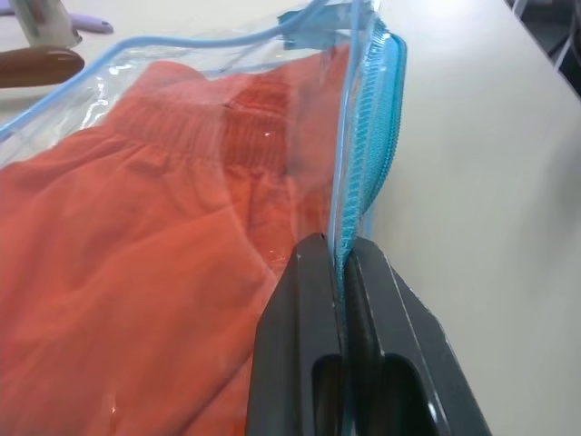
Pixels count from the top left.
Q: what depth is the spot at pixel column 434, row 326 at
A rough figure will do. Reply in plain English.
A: I'd say 6 centimetres.
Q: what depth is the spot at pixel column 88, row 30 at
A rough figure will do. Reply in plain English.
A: I'd say 44 centimetres.
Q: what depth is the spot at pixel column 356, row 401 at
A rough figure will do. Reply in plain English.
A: I'd say 6 centimetres.
